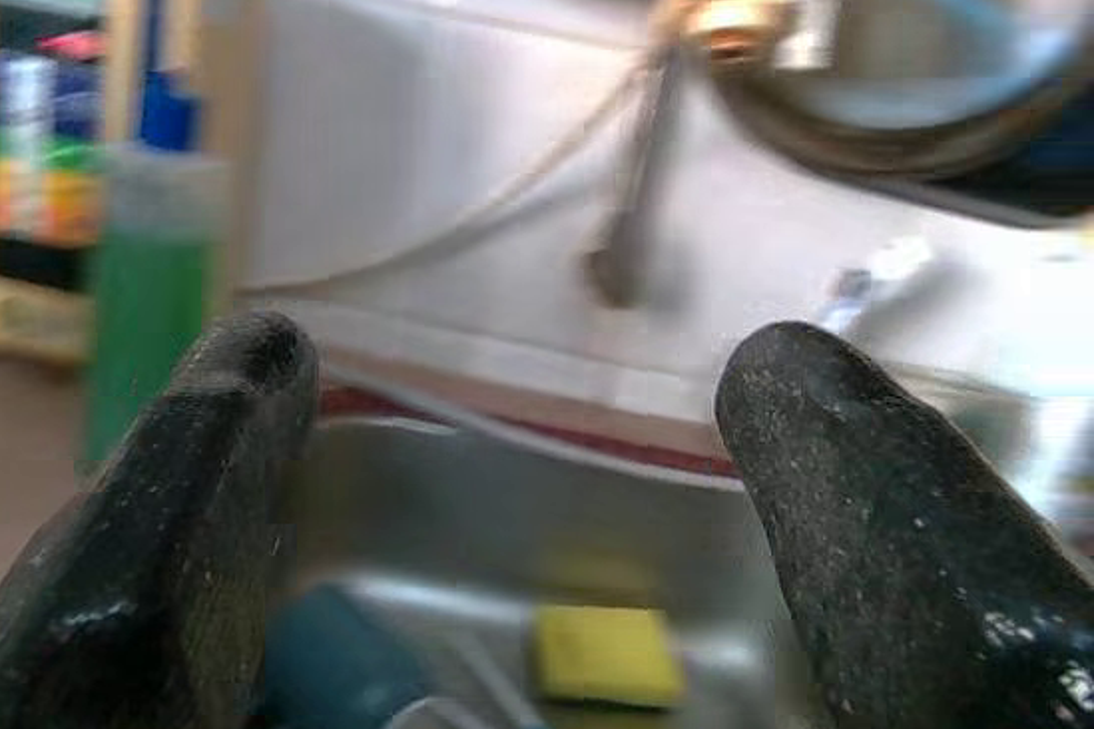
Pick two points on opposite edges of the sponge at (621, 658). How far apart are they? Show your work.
Actual span ≈ 10.7 cm
Opposite edges: (526, 653), (679, 662)
Span in pixels = sqrt((679 - 526)^2 + (662 - 653)^2) = 153 px
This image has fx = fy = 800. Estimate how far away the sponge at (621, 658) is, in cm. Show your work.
Distance from the camera = focal length * actual span / span in pixels = 800 * 10.7 / 153 = 55.9 cm
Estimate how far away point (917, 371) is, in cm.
61.7
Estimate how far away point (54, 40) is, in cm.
42.9
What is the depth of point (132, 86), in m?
0.433
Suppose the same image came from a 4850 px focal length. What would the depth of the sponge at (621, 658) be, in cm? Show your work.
Distance from the camera = focal length * actual span / span in pixels = 4850 * 10.7 / 153 = 339.2 cm
